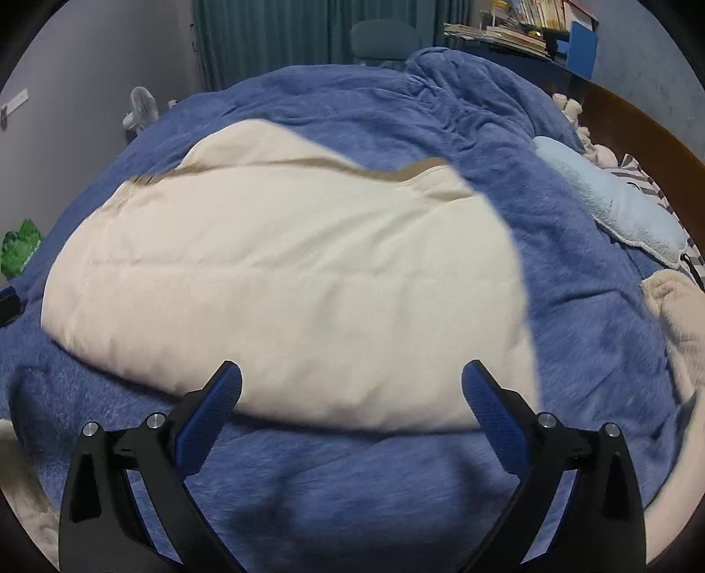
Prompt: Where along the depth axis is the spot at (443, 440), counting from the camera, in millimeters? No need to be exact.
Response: 166 millimetres

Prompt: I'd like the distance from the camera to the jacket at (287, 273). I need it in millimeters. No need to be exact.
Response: 193 millimetres

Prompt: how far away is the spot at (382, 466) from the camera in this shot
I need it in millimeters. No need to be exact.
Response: 156 millimetres

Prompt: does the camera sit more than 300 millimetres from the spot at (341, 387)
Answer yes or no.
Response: no

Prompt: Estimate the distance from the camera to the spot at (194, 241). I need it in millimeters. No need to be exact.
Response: 207 millimetres

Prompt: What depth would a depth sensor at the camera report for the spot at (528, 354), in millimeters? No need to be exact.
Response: 176 millimetres

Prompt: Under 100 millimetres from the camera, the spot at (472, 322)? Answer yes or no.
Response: no

